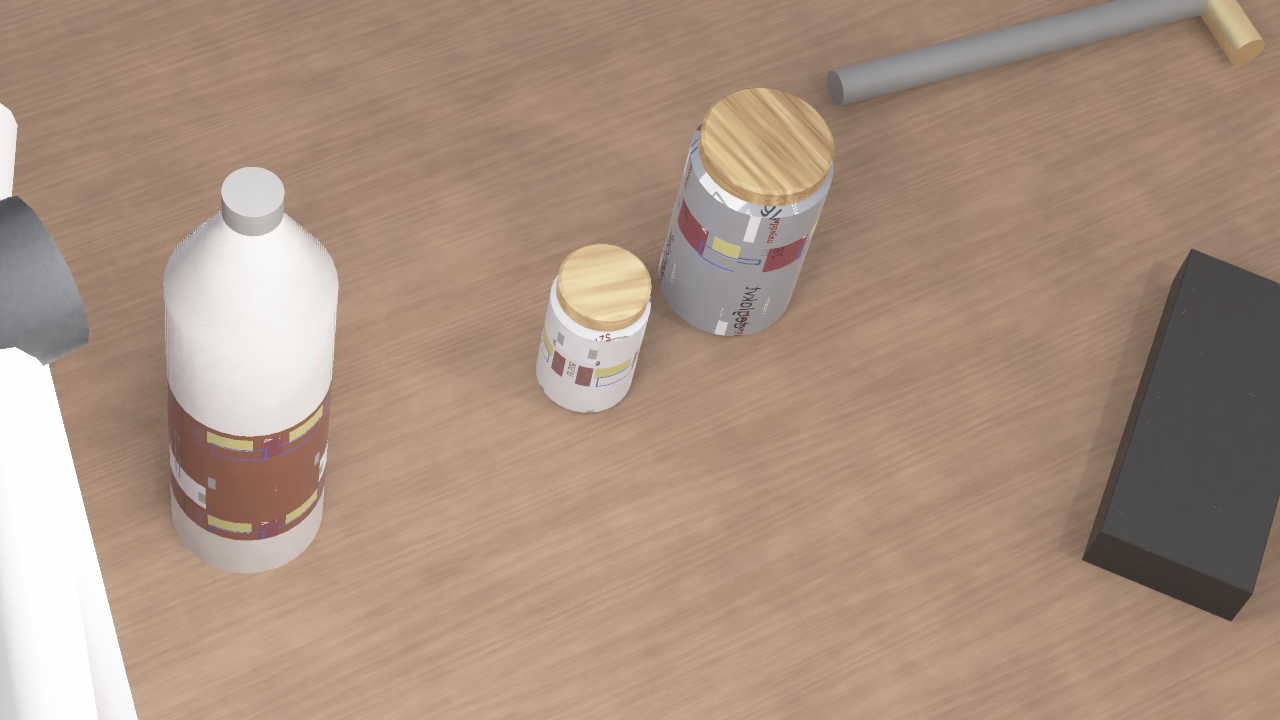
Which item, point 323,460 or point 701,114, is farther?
point 701,114

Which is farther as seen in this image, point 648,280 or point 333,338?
point 648,280

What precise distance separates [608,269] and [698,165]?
3.27 inches

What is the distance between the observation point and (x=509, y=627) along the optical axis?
1399 millimetres

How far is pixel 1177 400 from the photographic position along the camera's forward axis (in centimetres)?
150.8

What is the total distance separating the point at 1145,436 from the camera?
148.9 centimetres

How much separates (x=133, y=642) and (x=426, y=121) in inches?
16.44

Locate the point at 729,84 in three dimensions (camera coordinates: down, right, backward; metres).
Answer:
(-0.188, 0.061, -1.645)

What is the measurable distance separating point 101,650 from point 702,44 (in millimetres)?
809

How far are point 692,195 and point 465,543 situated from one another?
0.812 feet

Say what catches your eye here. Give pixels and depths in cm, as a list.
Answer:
- jar [746, 211]: 141.8 cm
- box [1200, 444]: 149.2 cm

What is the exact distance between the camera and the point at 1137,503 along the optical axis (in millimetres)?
1462

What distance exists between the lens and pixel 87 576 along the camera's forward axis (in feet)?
3.090

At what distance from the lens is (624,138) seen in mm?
1606

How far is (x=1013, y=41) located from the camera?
167.1 cm

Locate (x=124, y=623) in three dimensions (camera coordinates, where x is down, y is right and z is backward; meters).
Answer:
(0.149, -0.292, -1.365)

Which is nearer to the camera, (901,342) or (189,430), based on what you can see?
(189,430)

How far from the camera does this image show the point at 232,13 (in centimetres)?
161.5
